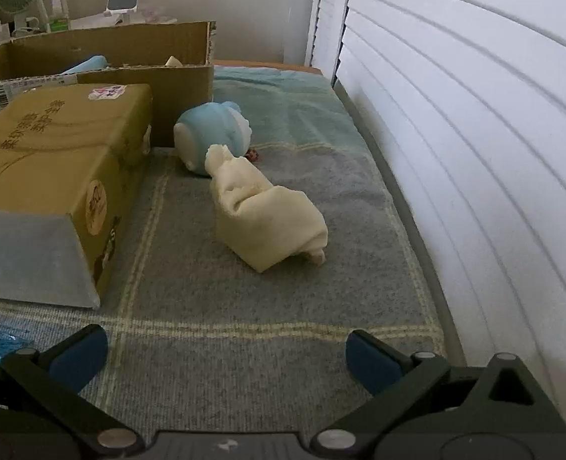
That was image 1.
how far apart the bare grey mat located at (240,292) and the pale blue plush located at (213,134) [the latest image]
About 9.9 cm
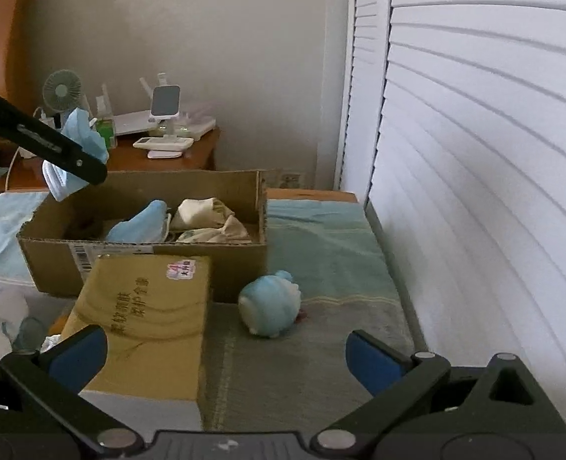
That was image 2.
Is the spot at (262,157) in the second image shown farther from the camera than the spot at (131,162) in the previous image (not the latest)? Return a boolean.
True
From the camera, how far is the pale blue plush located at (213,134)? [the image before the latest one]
About 21.5 cm
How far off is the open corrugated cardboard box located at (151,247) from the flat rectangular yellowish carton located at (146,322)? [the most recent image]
About 8.1 cm
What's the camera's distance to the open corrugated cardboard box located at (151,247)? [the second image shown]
About 28.1 cm
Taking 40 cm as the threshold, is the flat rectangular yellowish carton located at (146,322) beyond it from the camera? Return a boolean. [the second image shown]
False
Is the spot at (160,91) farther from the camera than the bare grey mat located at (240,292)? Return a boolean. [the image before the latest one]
True
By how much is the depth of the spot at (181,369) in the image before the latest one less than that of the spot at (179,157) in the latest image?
63.3 cm
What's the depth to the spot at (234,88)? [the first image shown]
About 35.1 cm
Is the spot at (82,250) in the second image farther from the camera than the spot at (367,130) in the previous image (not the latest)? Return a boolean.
False
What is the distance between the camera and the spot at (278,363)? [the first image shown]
About 14.8 cm
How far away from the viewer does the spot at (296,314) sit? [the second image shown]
About 28.6 cm
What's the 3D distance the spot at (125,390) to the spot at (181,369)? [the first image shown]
About 2.5 cm
